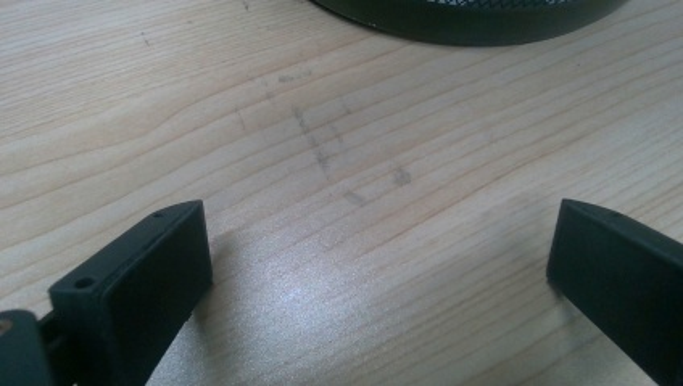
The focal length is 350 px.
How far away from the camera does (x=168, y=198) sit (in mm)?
96

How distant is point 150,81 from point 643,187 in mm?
152

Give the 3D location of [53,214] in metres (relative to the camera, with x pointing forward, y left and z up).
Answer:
(0.093, 0.078, -0.006)

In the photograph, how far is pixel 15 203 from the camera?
94mm

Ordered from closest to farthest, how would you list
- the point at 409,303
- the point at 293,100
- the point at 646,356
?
the point at 646,356
the point at 409,303
the point at 293,100

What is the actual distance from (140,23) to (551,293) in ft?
0.50

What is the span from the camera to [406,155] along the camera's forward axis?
10.2cm

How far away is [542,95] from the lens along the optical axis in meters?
0.11

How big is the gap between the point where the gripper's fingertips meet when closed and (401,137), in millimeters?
27

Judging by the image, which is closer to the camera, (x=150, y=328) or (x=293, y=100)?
(x=150, y=328)

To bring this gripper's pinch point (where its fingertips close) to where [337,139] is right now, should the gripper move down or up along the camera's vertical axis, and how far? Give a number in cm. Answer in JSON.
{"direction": "up", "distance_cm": 2.4}

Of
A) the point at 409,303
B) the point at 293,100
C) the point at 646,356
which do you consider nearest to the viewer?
the point at 646,356

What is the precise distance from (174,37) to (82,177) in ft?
0.18

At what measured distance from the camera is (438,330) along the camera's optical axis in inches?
3.31

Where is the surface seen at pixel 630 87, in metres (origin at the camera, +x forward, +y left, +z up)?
(0.113, -0.094, 0.035)

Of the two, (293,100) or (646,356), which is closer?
(646,356)

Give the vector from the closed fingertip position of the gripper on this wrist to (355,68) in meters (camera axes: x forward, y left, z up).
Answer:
(0.001, 0.005, 0.048)

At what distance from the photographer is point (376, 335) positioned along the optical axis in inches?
3.29

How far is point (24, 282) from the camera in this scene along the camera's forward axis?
0.09 m

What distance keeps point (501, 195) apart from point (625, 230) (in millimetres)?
34

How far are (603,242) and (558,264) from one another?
1.4 centimetres

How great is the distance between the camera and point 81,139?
10.2cm

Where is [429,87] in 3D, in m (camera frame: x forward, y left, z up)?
(0.112, -0.028, 0.034)

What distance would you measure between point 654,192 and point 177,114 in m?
0.14

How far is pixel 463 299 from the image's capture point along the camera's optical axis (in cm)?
8.7

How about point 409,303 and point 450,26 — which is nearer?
point 409,303

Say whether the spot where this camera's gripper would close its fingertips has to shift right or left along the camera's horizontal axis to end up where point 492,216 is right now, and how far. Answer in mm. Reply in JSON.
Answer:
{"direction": "right", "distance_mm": 32}
